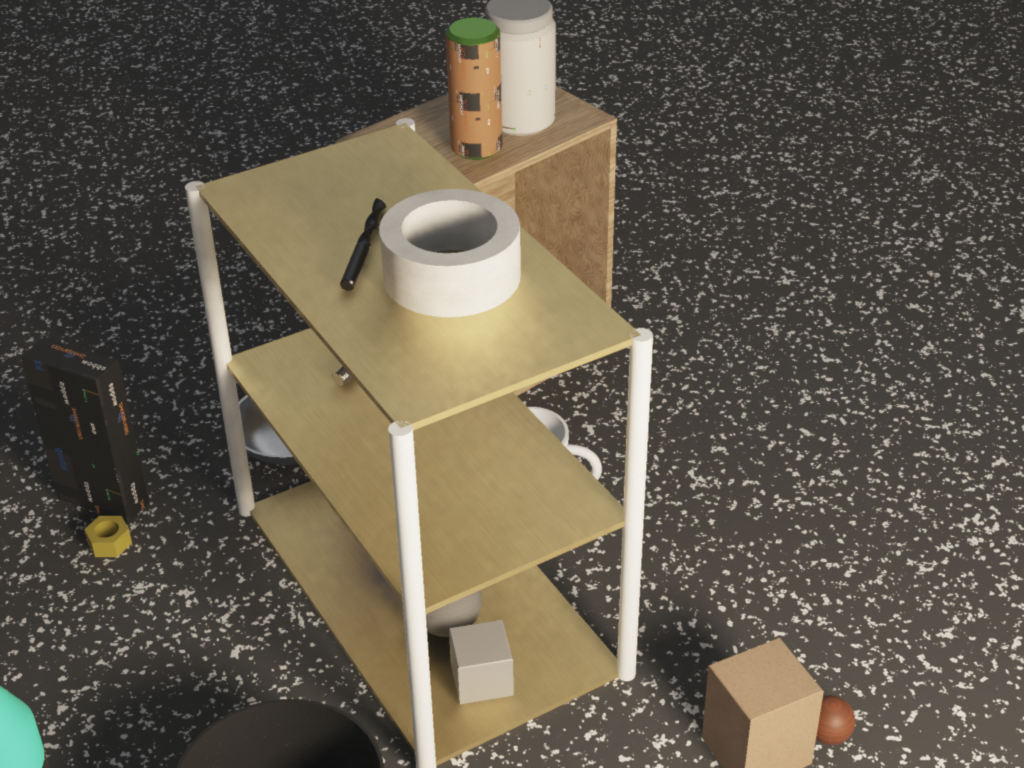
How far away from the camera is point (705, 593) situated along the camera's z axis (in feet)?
5.094

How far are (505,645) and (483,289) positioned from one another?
36.0 cm

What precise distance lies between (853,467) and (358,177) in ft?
2.066

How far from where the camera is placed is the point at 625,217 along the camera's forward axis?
2.075 m

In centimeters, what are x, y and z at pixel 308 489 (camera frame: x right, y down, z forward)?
(-21.2, 11.0, 166.8)

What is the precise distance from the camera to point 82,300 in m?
1.948

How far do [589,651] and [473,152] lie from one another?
50.8 centimetres

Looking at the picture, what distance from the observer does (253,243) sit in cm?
133.6

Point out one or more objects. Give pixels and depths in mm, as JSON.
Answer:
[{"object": "block", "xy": [481, 661], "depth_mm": 1416}, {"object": "box", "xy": [761, 709], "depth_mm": 1317}]

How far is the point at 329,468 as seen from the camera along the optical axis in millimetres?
1404

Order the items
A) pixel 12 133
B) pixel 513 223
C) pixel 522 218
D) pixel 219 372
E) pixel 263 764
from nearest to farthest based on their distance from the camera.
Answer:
pixel 513 223
pixel 263 764
pixel 219 372
pixel 522 218
pixel 12 133

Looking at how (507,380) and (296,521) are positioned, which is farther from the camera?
(296,521)

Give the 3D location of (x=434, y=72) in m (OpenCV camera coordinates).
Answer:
(-0.116, -0.466, 2.391)

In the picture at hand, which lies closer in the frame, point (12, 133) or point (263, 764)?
point (263, 764)

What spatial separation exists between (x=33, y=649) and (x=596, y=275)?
728 millimetres

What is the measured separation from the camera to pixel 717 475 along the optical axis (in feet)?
5.528

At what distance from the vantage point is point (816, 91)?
2330 mm

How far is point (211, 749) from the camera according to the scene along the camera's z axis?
1.324 metres
